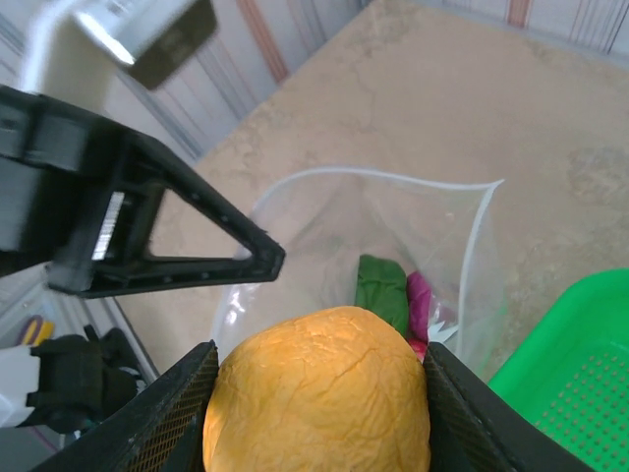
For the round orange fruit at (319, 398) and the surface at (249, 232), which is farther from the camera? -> The surface at (249, 232)
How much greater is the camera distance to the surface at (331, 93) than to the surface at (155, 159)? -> 50 cm
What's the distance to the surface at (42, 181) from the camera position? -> 12 cm
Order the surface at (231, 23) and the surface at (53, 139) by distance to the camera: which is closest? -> The surface at (53, 139)
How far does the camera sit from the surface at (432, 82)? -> 58 cm
